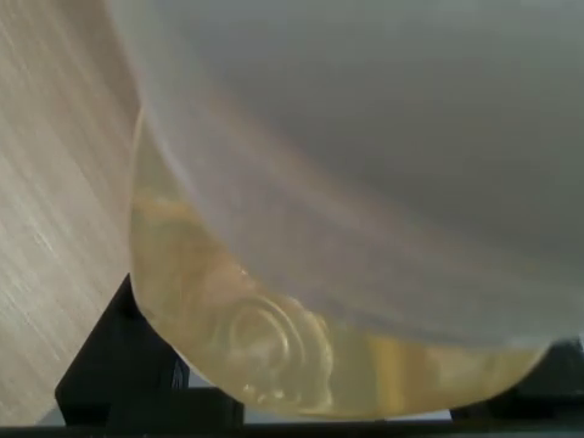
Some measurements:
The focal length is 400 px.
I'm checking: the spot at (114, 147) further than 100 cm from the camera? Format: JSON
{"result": false}
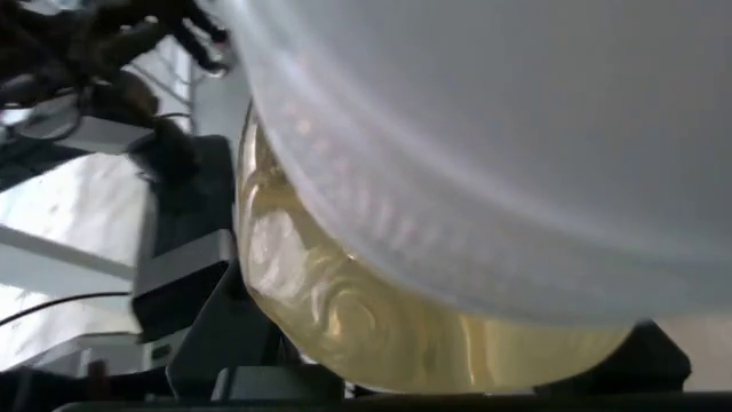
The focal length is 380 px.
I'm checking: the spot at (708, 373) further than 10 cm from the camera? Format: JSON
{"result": true}
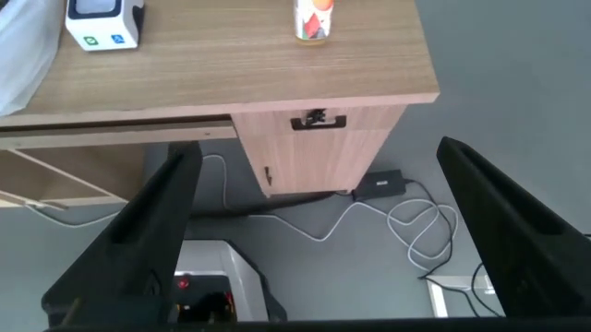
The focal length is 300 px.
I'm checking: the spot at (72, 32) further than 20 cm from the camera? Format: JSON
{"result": true}
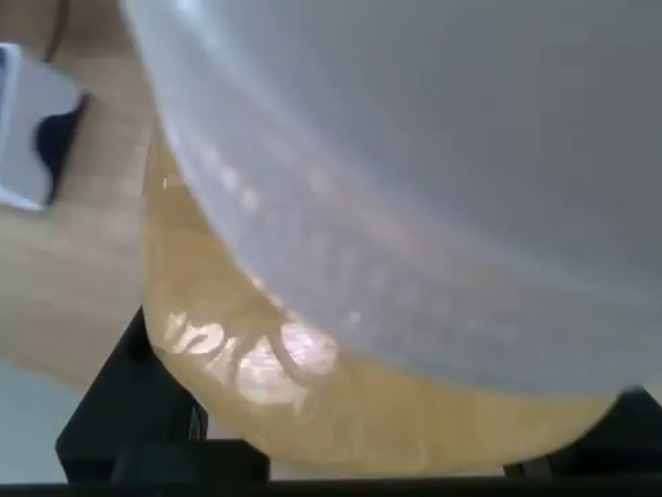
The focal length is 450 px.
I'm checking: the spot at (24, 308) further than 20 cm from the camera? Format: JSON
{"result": true}
